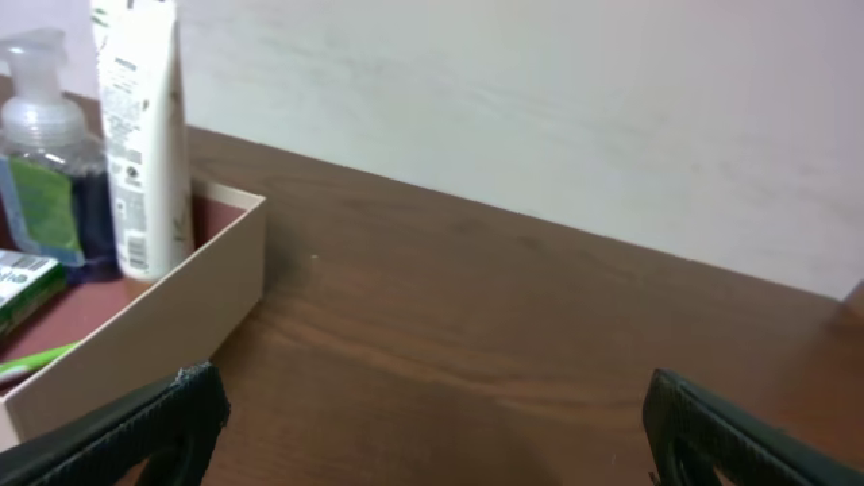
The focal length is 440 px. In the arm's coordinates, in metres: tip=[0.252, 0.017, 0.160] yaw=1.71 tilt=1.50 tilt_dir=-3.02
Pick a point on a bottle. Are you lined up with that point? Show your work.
Bottle: at (51, 154)
Where the gripper would land if it went straight down: below the picture
Gap right in the picture ≈ -0.236 m
Gap up in the picture ≈ 0.202 m
Picture right, in the arm's axes = (cos(yaw), sin(yaw)) = (cos(1.71), sin(1.71)) = (-0.139, 0.990)
Picture up, in the arm's axes = (-sin(yaw), cos(yaw)) = (-0.990, -0.139)
Move = gap right × picture right + gap up × picture up = -0.236 × (-0.139, 0.990) + 0.202 × (-0.990, -0.139) = (-0.167, -0.262) m
Goal = tip + move = (0.252, 0.017) + (-0.167, -0.262) = (0.085, -0.245) m
Length of the move = √((-0.167)² + (-0.262)²) = 0.311 m
Lined up (within 0.02 m)? 0.311 ≥ 0.02, so no
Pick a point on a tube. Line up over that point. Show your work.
Tube: at (132, 24)
Where the gripper would land if it went straight down: below the picture
Gap right in the picture ≈ -0.173 m
Gap up in the picture ≈ 0.199 m
Picture right, in the arm's axes = (cos(yaw), sin(yaw)) = (cos(1.71), sin(1.71)) = (-0.139, 0.990)
Picture up, in the arm's axes = (-sin(yaw), cos(yaw)) = (-0.990, -0.139)
Move = gap right × picture right + gap up × picture up = -0.173 × (-0.139, 0.990) + 0.199 × (-0.990, -0.139) = (-0.173, -0.199) m
Goal = tip + move = (0.252, 0.017) + (-0.173, -0.199) = (0.079, -0.182) m
Length of the move = √((-0.173)² + (-0.199)²) = 0.264 m
Lined up before moving (within 0.02 m)? 0.264 ≥ 0.02, so no
